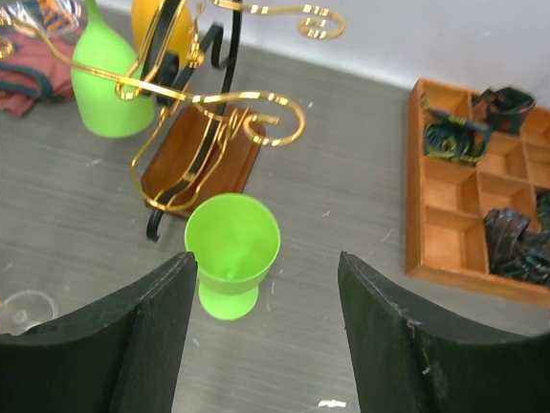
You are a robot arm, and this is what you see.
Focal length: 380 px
Question: camera to the spot at (531, 225) distance pls
Report lengths in centimeters.
Answer: 52.8

Question: Which has the larger depth value, the spot at (264, 158) or the spot at (319, 298)?
Answer: spot at (264, 158)

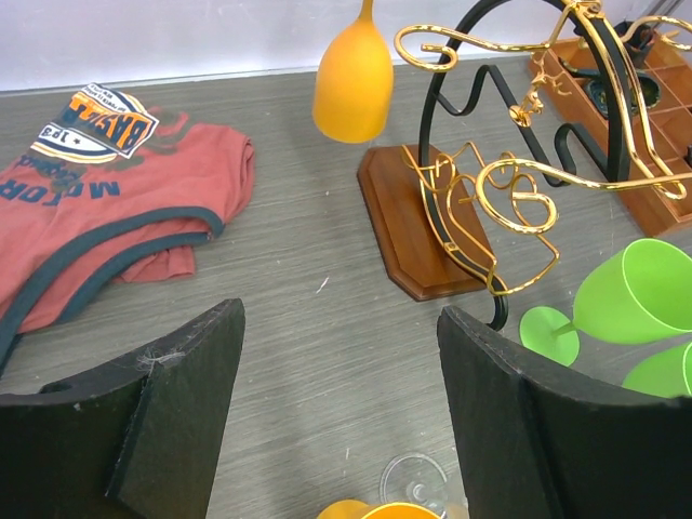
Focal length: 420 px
Question: camera to the spot at (198, 202) distance pls
Report lengths in centimeters.
Answer: 44.8

Question: Which has the larger depth value, the spot at (95, 282) or the spot at (287, 34)?
Answer: spot at (287, 34)

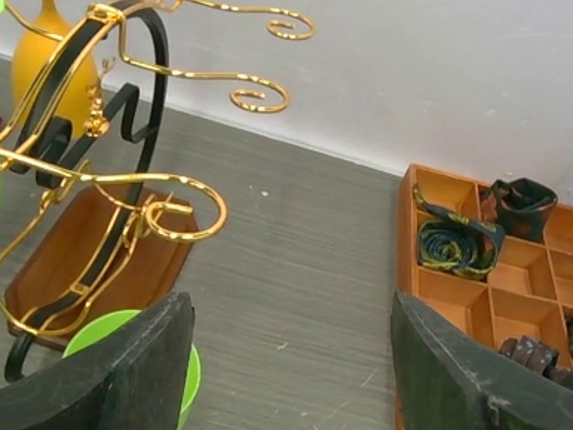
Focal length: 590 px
Question: camera to the spot at (192, 364) distance pls
Report lengths in centimeters.
Answer: 36.7

Question: Which has the larger depth value, the spot at (88, 15) or the spot at (266, 82)?
Answer: spot at (266, 82)

